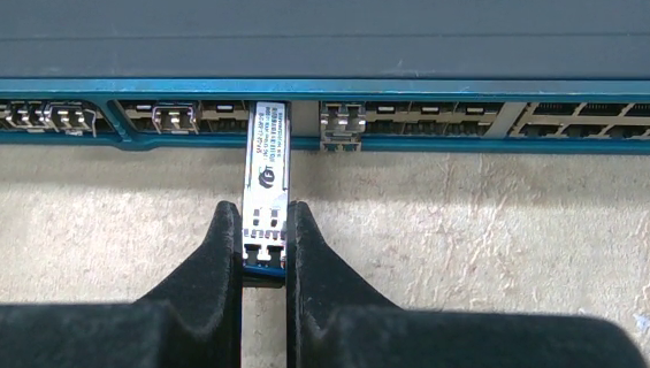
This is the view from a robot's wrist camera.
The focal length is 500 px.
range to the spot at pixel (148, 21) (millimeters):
160
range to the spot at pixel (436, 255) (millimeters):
174
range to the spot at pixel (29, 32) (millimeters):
158
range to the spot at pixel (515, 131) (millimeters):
176
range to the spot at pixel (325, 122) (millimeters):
160
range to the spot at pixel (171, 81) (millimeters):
151
